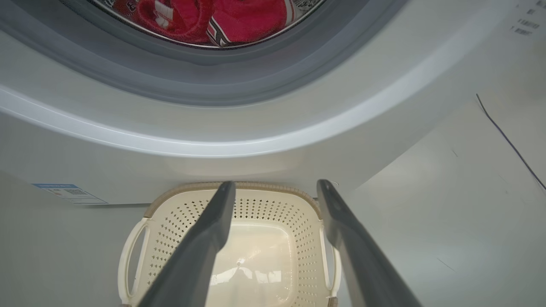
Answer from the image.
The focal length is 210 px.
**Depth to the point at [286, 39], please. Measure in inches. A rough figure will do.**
Around 7 inches.

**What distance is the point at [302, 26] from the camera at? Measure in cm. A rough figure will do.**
17 centimetres.

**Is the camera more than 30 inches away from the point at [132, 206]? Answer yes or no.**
No.

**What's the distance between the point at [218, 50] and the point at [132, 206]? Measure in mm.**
I'd say 342 millimetres.

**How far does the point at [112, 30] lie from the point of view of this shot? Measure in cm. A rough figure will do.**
I'd say 16 centimetres.

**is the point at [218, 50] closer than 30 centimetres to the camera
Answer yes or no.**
Yes.

